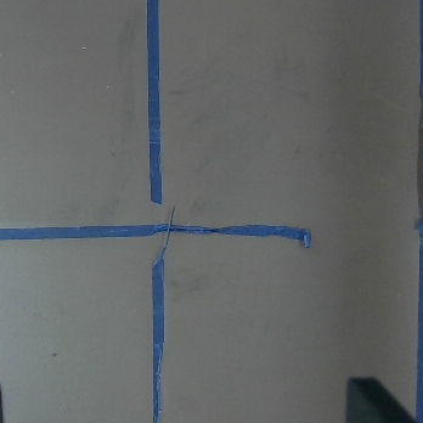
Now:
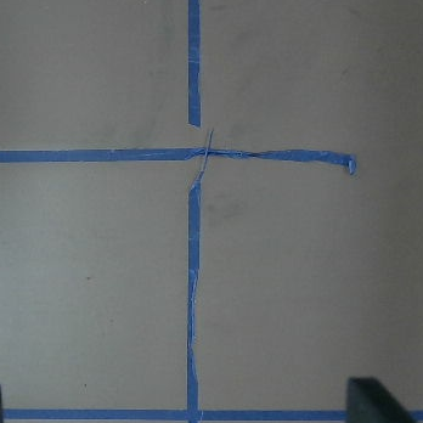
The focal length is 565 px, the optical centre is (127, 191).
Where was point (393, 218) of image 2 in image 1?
[348, 289]
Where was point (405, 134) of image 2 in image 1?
[355, 209]
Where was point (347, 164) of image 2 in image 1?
[302, 238]
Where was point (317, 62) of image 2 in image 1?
[271, 143]
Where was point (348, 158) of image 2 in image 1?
[303, 232]
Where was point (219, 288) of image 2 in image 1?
[184, 362]
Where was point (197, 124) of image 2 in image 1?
[159, 202]
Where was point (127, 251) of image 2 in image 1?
[92, 326]
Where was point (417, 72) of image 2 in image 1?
[364, 151]
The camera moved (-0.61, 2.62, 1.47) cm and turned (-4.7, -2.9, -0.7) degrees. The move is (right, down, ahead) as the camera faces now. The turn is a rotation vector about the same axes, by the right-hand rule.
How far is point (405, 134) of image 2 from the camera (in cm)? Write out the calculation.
Same point in image 1: (355, 209)
Lens distortion: small
With the camera's turn undone = (355, 209) rotated by (4.7, 2.9, 0.7) degrees = (389, 166)
Shift in y = 166 - 134 = 32 px
Pixels from centre = 166 - 191 = -25 px
Depth = (focal length · move down - pixels from centre · move ahead) / shift = (565 · 2.62 - (-25) · 1.47) / 32 = (1480.3 - (-36.75)) / 32 = 1517.05 / 32 = 47.4 cm
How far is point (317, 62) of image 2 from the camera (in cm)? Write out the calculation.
Same point in image 1: (271, 143)
Lens distortion: small
With the camera's turn undone = (271, 143) rotated by (4.7, 2.9, 0.7) degrees = (304, 97)
Shift in y = 97 - 62 = 35 px
Pixels from centre = 97 - 191 = -94 px
Depth = (focal length · move down - pixels from centre · move ahead) / shift = (565 · 2.62 - (-94) · 1.47) / 35 = (1480.3 - (-138.18)) / 35 = 1618.48 / 35 = 46.2 cm
